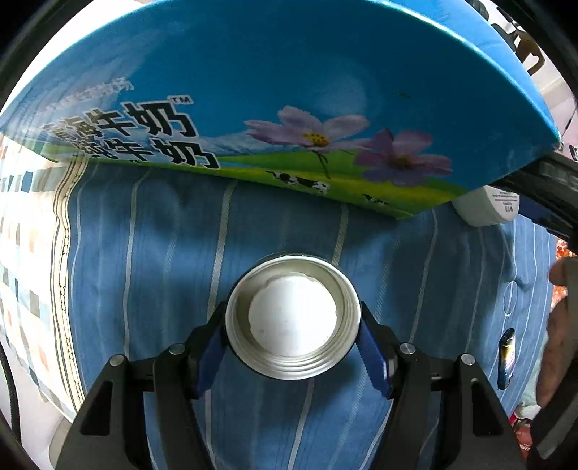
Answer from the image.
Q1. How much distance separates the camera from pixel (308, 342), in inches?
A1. 3.8

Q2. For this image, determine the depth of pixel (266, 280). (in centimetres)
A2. 10.1

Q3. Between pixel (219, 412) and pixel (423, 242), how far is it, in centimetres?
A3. 18.7

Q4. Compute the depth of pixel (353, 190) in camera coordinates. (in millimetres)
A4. 115

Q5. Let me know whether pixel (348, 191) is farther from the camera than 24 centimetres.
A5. No

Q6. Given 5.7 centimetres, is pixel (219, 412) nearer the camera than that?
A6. No

